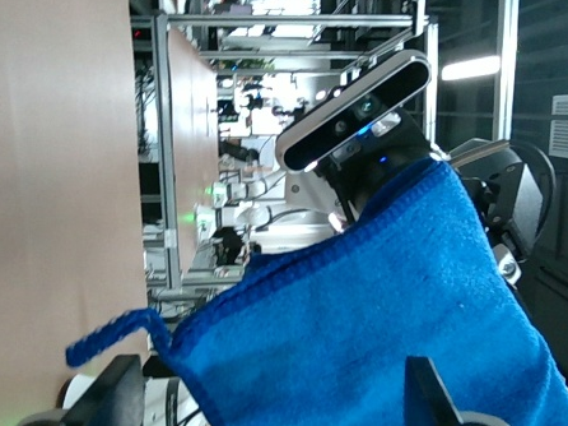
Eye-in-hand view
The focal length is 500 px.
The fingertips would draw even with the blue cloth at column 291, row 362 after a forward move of 3.3cm.
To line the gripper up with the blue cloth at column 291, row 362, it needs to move 0.5cm to the right.
